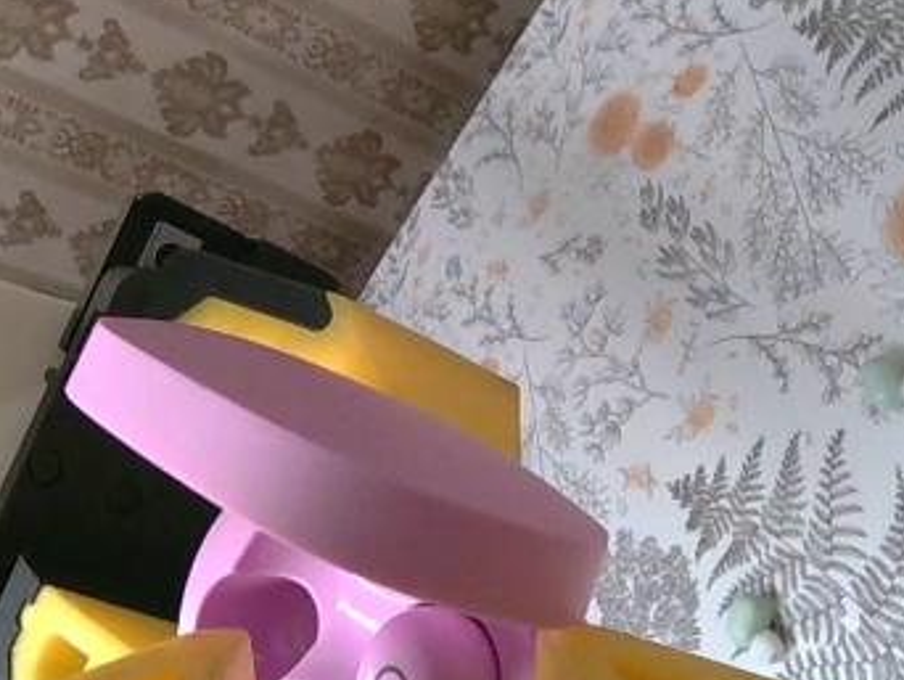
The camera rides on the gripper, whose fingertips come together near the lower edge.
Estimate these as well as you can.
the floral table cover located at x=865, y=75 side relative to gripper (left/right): right
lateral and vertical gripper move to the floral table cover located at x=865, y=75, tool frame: 21.8 centimeters to the right, 4.0 centimeters down
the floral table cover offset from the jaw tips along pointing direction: 38.4 centimeters
